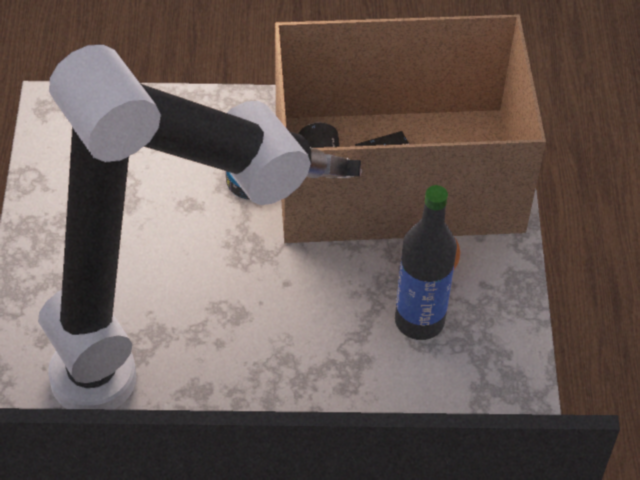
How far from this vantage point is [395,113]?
2512 mm

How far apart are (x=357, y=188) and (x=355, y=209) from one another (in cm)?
5.1

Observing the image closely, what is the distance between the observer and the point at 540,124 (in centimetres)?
221.8

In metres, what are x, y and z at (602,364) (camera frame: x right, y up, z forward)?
(0.575, -0.253, 3.080)

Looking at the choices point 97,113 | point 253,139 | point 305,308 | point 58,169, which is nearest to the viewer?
point 97,113

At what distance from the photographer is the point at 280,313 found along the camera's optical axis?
7.457 feet

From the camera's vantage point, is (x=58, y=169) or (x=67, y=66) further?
(x=58, y=169)

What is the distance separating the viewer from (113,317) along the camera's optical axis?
208.4cm

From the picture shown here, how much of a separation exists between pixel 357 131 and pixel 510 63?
273mm

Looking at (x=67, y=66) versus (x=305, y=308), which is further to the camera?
(x=305, y=308)

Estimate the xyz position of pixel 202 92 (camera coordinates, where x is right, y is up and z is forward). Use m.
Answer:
(-0.197, 0.247, 2.537)

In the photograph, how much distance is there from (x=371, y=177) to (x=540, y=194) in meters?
1.18

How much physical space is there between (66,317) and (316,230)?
46.4cm

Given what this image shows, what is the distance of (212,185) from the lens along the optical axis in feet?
7.93

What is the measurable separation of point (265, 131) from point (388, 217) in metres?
0.42

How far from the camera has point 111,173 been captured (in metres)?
1.82

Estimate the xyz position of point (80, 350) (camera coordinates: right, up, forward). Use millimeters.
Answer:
(-322, -149, 2035)

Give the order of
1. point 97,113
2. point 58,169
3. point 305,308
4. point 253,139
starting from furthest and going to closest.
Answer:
point 58,169, point 305,308, point 253,139, point 97,113

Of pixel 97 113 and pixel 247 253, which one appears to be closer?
pixel 97 113

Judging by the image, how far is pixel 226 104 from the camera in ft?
8.28

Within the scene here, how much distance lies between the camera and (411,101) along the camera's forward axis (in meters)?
2.49

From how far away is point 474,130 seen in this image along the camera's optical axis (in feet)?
8.19

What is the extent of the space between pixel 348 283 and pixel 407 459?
1.540ft
